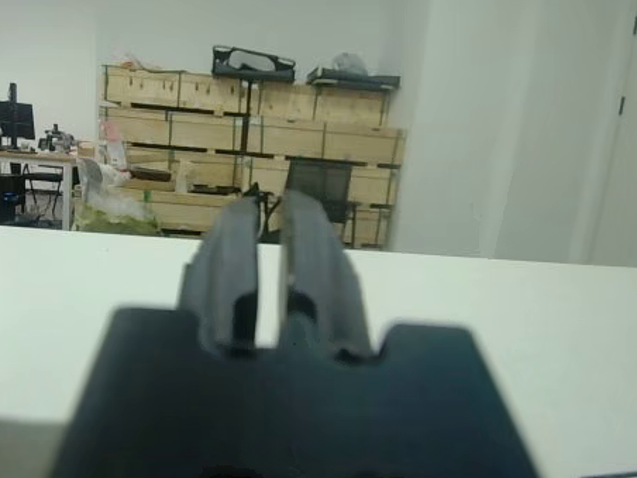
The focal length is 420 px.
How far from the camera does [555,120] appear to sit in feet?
9.205

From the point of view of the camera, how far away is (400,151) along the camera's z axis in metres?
2.935

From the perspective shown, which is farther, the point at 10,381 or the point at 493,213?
the point at 493,213

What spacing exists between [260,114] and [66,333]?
8.807 feet

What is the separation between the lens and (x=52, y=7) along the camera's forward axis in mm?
3393

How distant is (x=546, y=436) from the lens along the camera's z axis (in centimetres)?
25.7

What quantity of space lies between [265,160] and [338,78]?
2.514 feet

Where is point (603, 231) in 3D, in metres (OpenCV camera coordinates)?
(1.733, -0.043, 2.759)

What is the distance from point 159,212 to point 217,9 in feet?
5.179

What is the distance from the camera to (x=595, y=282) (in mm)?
683

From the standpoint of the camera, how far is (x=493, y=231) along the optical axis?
115.13 inches

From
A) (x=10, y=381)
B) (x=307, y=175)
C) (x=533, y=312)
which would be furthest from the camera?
(x=307, y=175)

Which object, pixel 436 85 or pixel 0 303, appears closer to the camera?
pixel 0 303

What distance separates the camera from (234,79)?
108.75 inches

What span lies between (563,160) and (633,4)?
37.72 inches

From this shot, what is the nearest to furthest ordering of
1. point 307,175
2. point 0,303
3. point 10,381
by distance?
point 10,381 → point 0,303 → point 307,175

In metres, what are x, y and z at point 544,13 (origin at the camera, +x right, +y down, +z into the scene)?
(1.374, -1.381, 2.709)

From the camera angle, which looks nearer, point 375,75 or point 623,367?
point 623,367

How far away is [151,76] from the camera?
2691 mm

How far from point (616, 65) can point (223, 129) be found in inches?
98.16

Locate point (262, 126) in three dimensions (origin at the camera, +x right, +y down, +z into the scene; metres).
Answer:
(-0.379, -0.768, 2.807)

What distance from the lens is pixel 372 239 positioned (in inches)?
117.42

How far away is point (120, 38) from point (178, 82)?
69.9 cm
